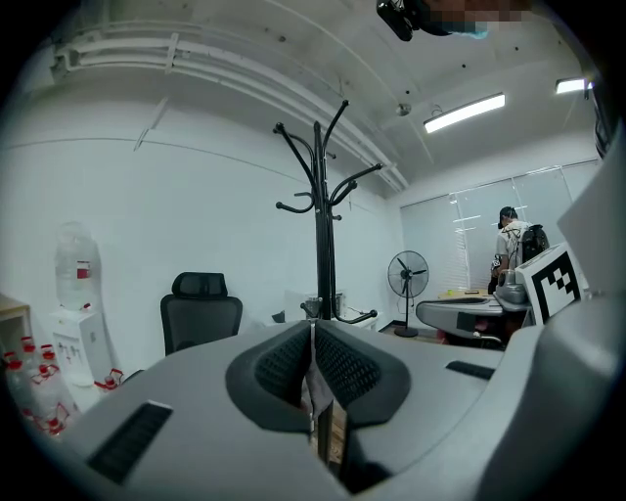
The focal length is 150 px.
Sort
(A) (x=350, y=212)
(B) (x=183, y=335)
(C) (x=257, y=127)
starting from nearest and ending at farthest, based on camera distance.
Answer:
(B) (x=183, y=335) < (C) (x=257, y=127) < (A) (x=350, y=212)

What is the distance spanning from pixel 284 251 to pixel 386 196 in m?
3.161

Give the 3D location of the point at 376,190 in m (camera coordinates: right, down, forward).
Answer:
(1.447, -1.347, 3.076)

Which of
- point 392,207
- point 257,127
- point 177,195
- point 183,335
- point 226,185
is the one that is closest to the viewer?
point 183,335

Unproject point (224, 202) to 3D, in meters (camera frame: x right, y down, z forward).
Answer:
(-0.745, -0.407, 1.127)

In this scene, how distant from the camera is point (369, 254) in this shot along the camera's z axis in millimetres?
2451

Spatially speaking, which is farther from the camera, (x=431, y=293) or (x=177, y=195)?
(x=431, y=293)

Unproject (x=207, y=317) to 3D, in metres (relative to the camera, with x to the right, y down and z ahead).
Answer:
(-0.660, 0.431, 0.781)

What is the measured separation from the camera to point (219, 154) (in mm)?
1113

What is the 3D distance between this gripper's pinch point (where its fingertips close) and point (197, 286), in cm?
105.1

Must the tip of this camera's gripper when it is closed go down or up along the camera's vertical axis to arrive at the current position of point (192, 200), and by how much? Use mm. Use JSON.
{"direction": "up", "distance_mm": 447}

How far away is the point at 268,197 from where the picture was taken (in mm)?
1408

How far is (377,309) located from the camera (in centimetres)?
244.0

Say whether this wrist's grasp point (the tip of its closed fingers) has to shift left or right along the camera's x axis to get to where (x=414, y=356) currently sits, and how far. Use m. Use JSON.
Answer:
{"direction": "right", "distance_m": 0.041}

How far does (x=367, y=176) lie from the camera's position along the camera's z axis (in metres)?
2.922

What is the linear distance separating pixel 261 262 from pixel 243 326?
57.3 centimetres

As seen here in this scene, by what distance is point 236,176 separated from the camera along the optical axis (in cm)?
120.9

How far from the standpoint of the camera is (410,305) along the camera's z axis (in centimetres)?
259.6

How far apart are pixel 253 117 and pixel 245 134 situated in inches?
13.61

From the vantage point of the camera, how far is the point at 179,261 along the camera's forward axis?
86.3cm

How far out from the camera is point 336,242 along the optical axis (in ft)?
6.485

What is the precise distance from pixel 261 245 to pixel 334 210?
1169 millimetres

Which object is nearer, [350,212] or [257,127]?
[257,127]

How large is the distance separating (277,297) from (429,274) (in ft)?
9.494

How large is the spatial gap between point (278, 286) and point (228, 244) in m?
0.586

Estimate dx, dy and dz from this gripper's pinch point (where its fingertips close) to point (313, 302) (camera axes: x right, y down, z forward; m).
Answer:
(0.001, 0.302, 0.848)
